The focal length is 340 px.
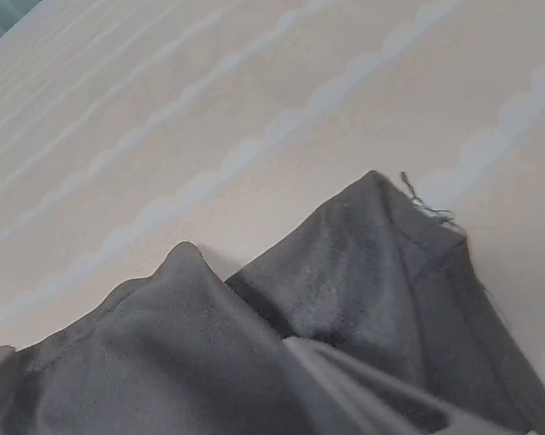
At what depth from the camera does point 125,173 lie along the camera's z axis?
20.3 centimetres

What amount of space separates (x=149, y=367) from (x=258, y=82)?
0.555 feet

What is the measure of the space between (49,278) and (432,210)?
0.208 metres

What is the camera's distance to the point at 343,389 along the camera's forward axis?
0.294 ft

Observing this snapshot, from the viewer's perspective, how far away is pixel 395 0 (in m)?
0.199

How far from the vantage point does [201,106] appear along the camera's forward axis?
0.687 feet

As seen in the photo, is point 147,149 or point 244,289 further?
point 147,149

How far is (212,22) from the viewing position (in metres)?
0.259

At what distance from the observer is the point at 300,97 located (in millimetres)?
186

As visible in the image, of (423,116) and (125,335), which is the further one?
(423,116)

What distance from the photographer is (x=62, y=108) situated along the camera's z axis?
0.285 meters

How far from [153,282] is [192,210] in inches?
1.82

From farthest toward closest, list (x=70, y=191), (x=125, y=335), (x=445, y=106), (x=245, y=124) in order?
1. (x=70, y=191)
2. (x=245, y=124)
3. (x=445, y=106)
4. (x=125, y=335)

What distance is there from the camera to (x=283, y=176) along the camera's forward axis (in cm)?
16.6

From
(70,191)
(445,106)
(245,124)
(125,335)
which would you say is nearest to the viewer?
(125,335)

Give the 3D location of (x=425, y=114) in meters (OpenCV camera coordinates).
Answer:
(0.073, -0.045, 0.158)

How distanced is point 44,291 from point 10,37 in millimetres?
973

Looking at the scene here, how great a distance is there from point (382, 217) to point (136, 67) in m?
0.248

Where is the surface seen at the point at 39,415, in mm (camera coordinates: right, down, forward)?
(-97, 96, 118)

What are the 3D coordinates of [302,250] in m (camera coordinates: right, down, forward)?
(0.011, 0.012, 0.132)

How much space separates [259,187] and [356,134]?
0.053m

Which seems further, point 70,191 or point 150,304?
point 70,191

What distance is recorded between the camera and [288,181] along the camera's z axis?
16.4 centimetres
